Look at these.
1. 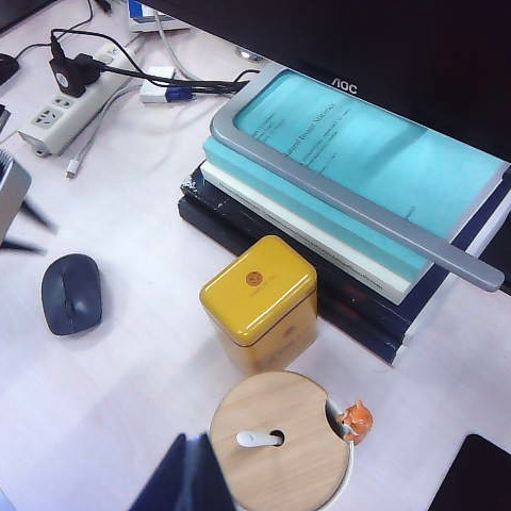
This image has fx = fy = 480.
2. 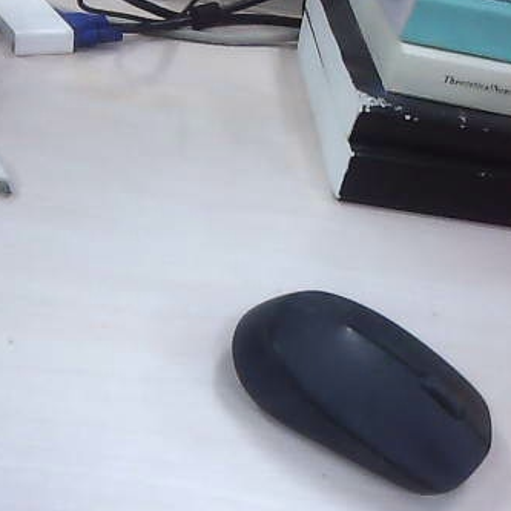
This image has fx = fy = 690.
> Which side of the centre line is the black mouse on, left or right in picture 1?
left
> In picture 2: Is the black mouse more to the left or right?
right
